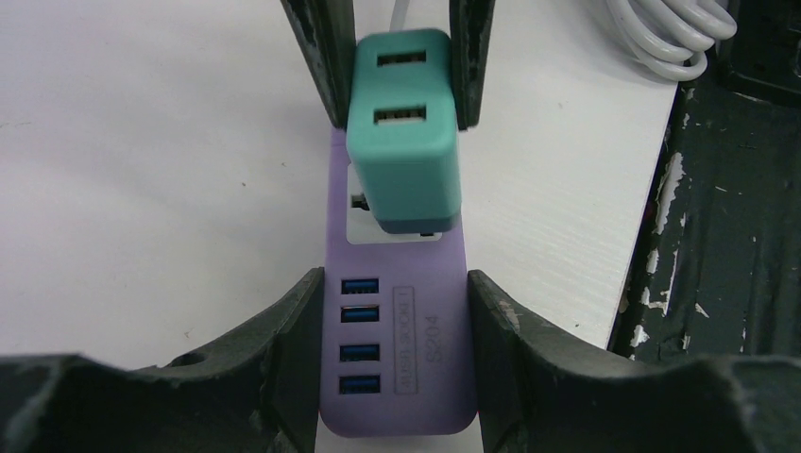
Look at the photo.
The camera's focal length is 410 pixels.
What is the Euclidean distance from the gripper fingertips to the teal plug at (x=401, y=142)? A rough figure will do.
Approx. 3 inches

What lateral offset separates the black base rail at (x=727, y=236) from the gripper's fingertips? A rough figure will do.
Right: 6 inches

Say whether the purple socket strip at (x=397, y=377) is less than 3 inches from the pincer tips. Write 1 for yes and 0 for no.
1

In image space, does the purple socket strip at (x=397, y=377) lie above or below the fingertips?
Below

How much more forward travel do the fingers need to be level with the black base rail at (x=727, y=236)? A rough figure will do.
Approx. 1 inch

